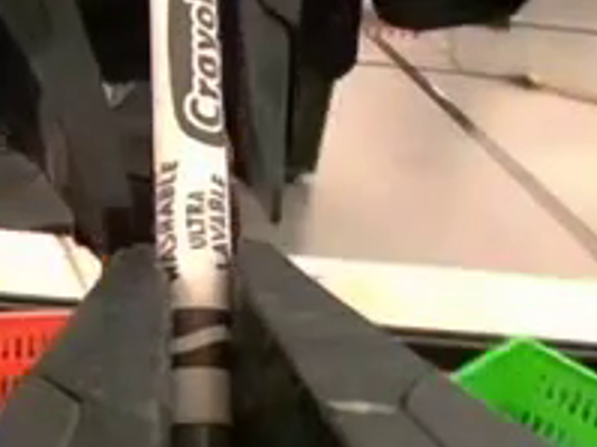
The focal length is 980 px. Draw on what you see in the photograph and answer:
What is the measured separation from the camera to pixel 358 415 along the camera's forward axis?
0.072m

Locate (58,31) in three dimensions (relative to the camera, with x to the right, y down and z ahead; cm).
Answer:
(-4.1, -3.3, 16.2)

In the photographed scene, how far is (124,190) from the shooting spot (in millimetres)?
146

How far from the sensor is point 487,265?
2.765 metres

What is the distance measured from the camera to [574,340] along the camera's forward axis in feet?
2.335

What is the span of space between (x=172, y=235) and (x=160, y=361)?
0.027m

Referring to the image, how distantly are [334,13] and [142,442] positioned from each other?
14.7cm

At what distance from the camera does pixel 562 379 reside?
1.945 feet

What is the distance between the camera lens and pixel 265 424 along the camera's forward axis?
87 mm

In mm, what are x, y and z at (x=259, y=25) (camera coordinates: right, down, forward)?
(-7, -34, 169)

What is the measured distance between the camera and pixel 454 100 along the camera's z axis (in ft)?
13.258

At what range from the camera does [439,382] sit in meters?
0.078

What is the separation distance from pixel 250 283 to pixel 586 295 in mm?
745

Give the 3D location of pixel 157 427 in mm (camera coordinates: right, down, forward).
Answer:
(-10, 14, 69)

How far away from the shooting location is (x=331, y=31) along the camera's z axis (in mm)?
202
